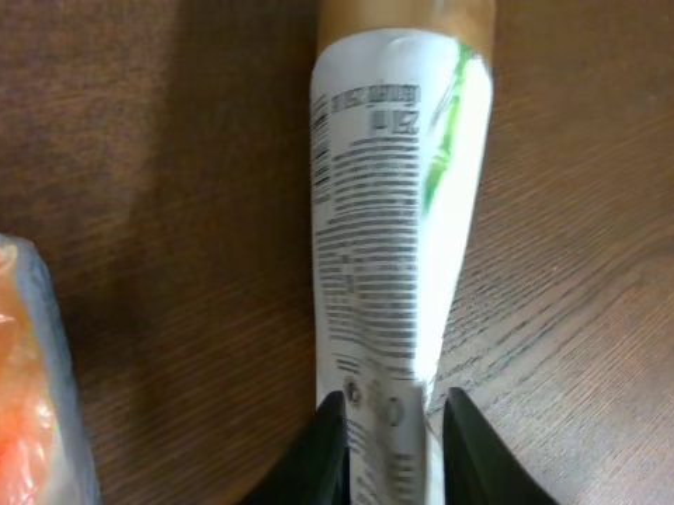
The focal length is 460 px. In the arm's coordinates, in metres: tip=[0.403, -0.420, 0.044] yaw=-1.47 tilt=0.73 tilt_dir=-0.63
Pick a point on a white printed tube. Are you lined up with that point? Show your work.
White printed tube: pixel (400, 79)
Spot straight below the gripper: (396, 414)
Error right in the picture ≈ -0.002 m
Error up in the picture ≈ 0.071 m
Picture right, in the arm's axes = (cos(yaw), sin(yaw)) = (cos(-1.47), sin(-1.47)) = (0.101, -0.995)
Picture up, in the arm's axes = (-sin(yaw), cos(yaw)) = (0.995, 0.101)
Move = error right × picture right + error up × picture up = -0.002 × (0.101, -0.995) + 0.071 × (0.995, 0.101) = (0.070, 0.009) m
Target = tip + move = (0.403, -0.420) + (0.070, 0.009) = (0.473, -0.411) m
Distance to move = √(0.070² + 0.009²) = 0.071 m
Lined up (within 0.02 m)? 0.071 ≥ 0.02, so no
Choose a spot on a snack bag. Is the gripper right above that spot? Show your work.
Snack bag: pixel (20, 448)
Spot straight below the gripper: (396, 414)
Error right in the picture ≈ -0.066 m
Error up in the picture ≈ -0.003 m
Picture right, in the arm's axes = (cos(yaw), sin(yaw)) = (cos(-1.47), sin(-1.47)) = (0.101, -0.995)
Picture up, in the arm's axes = (-sin(yaw), cos(yaw)) = (0.995, 0.101)
Move = error right × picture right + error up × picture up = -0.066 × (0.101, -0.995) + (-0.003) × (0.995, 0.101) = (-0.010, 0.065) m
Target = tip + move = (0.403, -0.420) + (-0.010, 0.065) = (0.393, -0.355) m
Distance to move = √((-0.010)² + 0.065²) = 0.066 m
Lined up (within 0.02 m)? 0.066 ≥ 0.02, so no
